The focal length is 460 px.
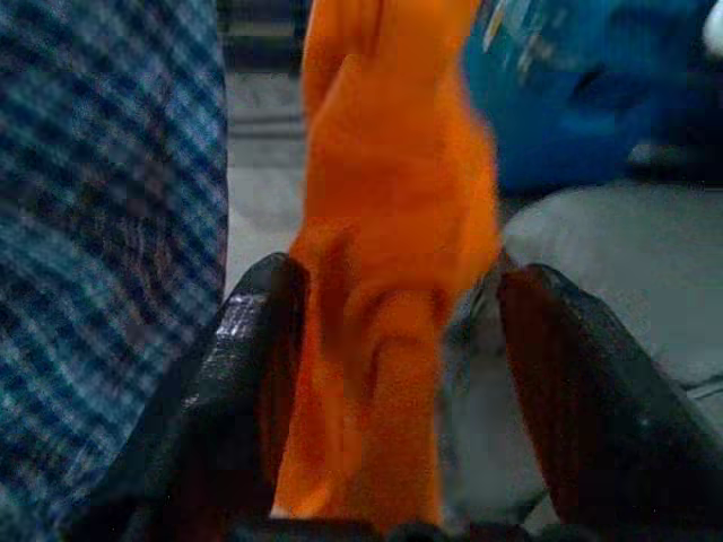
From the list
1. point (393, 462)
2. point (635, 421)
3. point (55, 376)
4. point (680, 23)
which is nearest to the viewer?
point (635, 421)

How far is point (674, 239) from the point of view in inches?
13.08

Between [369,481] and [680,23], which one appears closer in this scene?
[369,481]

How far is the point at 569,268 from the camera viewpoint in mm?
355

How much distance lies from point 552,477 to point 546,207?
35.6 cm

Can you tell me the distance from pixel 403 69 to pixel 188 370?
2.76 inches

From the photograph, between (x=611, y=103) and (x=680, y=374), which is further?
(x=611, y=103)

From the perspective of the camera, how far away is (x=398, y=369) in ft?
0.284

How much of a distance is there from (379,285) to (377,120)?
3.5 cm

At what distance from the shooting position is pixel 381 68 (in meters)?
0.093

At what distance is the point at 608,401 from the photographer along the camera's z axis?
0.062 m

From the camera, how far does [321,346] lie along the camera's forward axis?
0.104 meters

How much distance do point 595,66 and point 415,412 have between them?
0.445 metres

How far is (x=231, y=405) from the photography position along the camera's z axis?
0.058 meters

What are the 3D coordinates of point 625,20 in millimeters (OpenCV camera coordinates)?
(225, -208, 389)

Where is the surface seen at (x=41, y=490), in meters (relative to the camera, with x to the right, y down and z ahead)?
(-0.152, 0.108, 0.218)

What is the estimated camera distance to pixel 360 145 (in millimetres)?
99

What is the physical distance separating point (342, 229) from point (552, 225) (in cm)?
33.0

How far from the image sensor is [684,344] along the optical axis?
0.919ft

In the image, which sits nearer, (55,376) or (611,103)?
(55,376)

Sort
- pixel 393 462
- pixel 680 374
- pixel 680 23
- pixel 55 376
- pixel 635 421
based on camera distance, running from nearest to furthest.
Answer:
1. pixel 635 421
2. pixel 393 462
3. pixel 55 376
4. pixel 680 374
5. pixel 680 23

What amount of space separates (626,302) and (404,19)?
290mm

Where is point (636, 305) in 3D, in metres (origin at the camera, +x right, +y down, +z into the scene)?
(0.186, 0.027, 0.306)
